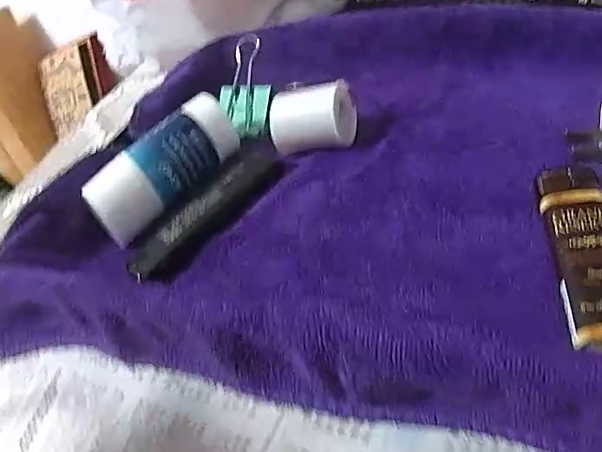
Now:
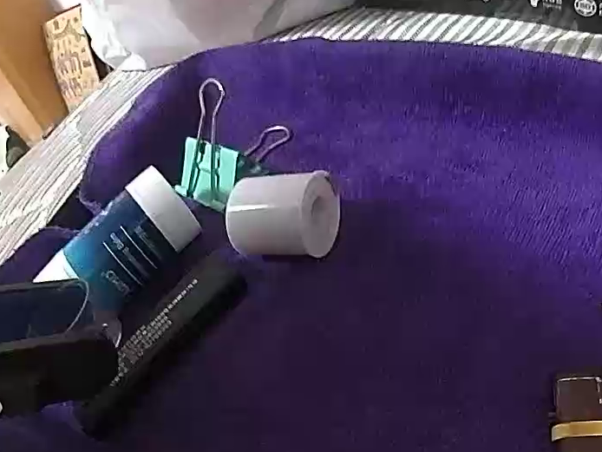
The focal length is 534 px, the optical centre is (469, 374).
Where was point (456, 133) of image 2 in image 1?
[441, 71]
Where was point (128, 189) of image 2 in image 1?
[182, 108]
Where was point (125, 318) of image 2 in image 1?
[176, 205]
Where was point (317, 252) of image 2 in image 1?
[344, 141]
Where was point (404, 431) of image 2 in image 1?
[425, 231]
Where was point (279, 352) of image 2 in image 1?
[316, 205]
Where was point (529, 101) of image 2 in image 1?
[496, 41]
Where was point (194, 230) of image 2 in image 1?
[236, 143]
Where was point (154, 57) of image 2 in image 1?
[168, 60]
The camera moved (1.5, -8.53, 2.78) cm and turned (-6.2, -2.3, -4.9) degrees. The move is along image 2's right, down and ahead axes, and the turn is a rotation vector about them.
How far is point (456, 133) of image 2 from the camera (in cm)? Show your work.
Match in image 1: (441, 71)
Lens distortion: too large to triangulate
Depth by eye ≈ 19.7 cm
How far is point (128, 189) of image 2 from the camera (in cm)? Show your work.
Match in image 1: (182, 108)
Lens distortion: too large to triangulate
Depth by eye ≈ 16.3 cm
